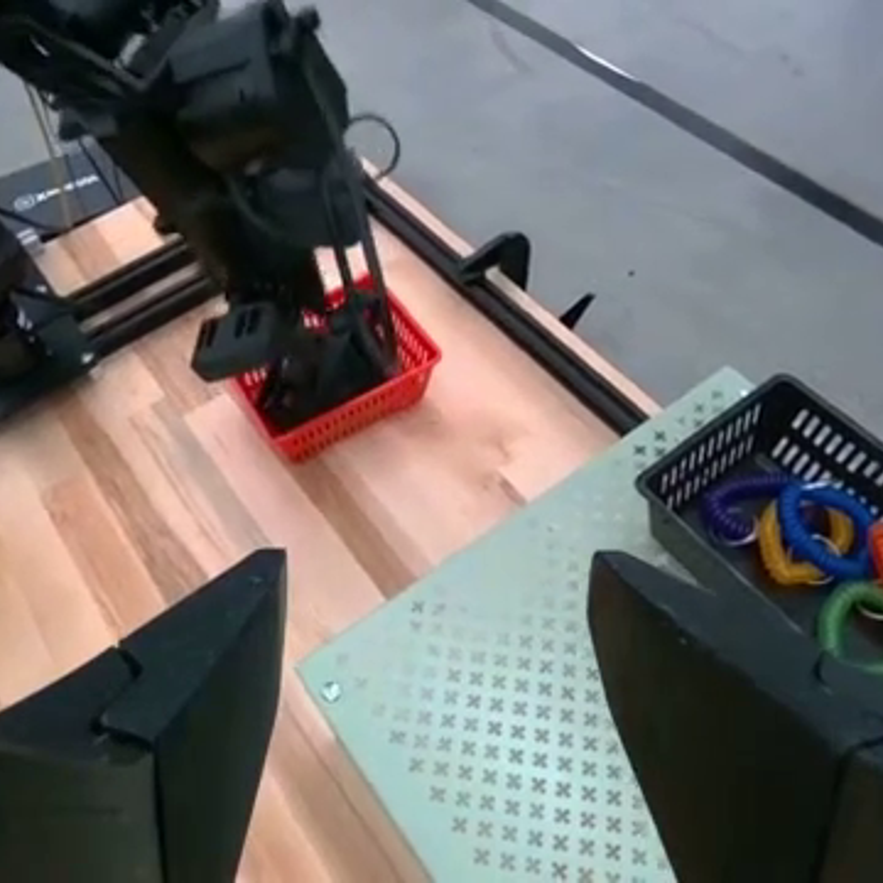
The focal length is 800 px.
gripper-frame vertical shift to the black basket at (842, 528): 13 cm down.
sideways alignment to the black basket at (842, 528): 23 cm to the right.
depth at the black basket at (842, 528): 41 cm.
